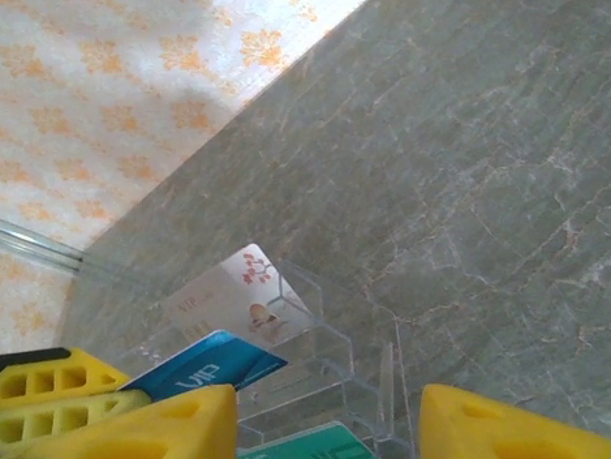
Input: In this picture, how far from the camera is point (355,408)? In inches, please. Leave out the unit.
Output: 10.8
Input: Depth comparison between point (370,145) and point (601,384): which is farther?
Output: point (370,145)
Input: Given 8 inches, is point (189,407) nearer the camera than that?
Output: yes
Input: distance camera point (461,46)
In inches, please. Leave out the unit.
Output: 14.9
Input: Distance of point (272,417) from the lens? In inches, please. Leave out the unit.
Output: 11.8
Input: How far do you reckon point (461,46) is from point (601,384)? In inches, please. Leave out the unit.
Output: 10.3
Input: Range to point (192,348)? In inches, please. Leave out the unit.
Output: 8.7
